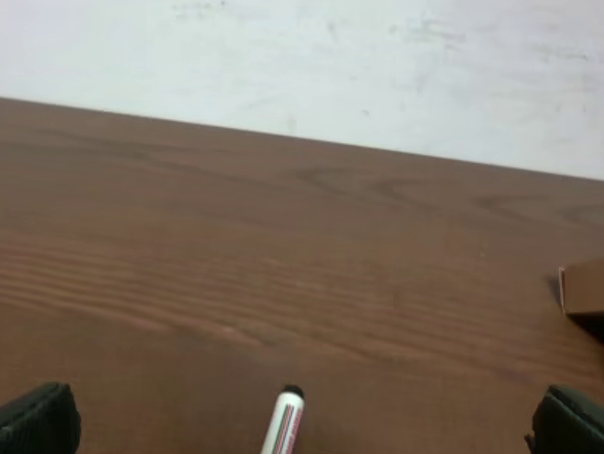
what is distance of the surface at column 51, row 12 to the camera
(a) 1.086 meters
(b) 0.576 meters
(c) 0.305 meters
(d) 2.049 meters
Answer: (b)
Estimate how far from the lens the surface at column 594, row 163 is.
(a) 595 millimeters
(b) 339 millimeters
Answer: (a)
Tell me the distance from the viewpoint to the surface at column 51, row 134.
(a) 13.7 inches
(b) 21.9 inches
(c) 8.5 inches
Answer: (b)
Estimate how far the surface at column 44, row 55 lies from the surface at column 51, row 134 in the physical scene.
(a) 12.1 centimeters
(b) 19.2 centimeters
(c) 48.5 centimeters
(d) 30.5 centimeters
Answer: (a)
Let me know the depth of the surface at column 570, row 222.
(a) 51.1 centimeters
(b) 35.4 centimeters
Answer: (a)
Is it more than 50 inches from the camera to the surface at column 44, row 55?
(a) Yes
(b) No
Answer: (b)
